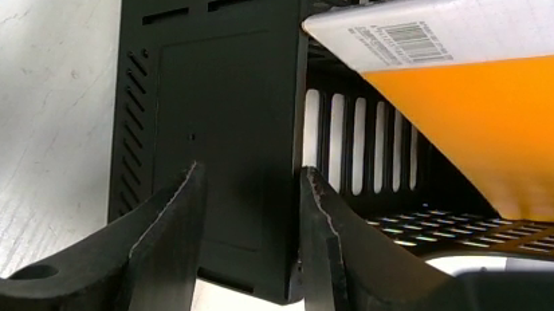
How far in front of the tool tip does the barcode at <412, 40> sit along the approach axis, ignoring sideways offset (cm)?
2.0 centimeters
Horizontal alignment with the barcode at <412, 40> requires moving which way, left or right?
Right
